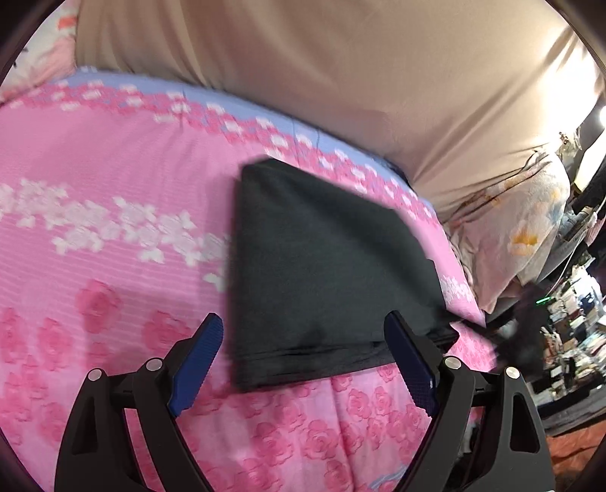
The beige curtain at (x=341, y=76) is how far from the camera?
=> Approximately 353 mm
